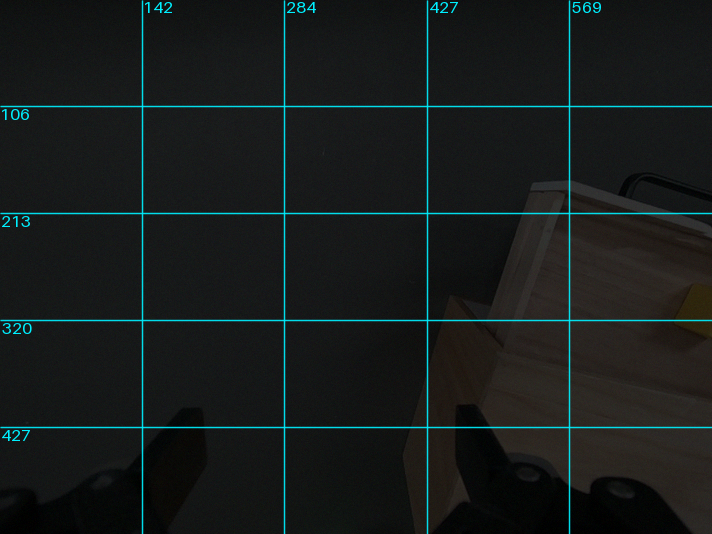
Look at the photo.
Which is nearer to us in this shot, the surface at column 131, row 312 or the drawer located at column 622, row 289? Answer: the drawer located at column 622, row 289
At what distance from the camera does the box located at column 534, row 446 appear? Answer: 40.2 centimetres
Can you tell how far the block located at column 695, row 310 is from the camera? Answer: 45.0 centimetres
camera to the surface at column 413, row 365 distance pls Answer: 61.4 centimetres
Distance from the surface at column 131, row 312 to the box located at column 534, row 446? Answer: 52.9 centimetres
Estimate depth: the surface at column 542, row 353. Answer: 47.5 centimetres
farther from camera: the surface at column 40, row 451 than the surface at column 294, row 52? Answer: yes
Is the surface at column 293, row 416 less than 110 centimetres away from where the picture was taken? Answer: yes
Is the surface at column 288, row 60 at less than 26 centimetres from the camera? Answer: no
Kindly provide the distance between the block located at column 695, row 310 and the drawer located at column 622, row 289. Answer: 7.5 centimetres
